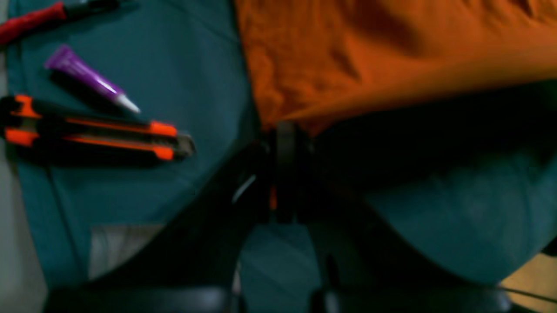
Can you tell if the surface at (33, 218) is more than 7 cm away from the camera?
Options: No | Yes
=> Yes
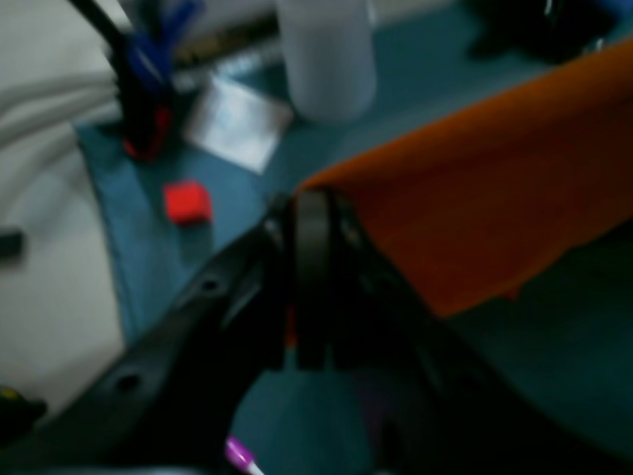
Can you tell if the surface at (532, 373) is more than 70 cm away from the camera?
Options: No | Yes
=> No
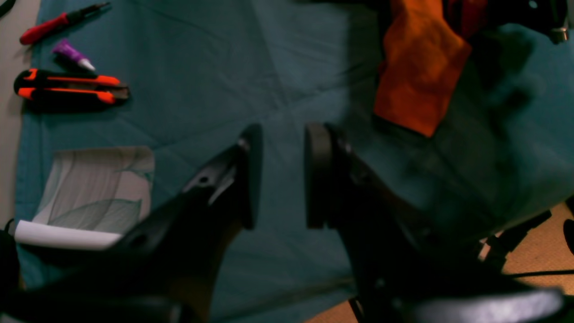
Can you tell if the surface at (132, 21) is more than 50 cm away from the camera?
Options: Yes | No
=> No
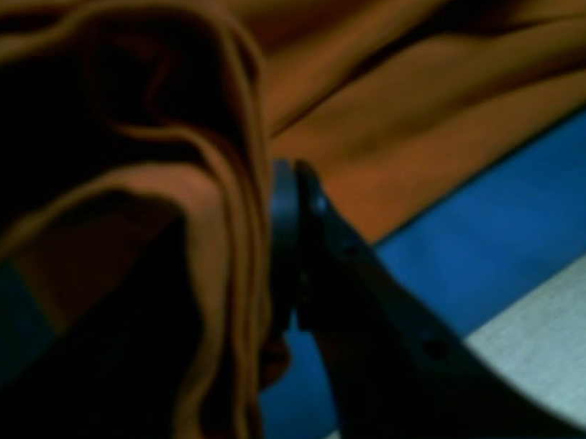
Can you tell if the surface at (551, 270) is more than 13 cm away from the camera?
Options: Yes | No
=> Yes
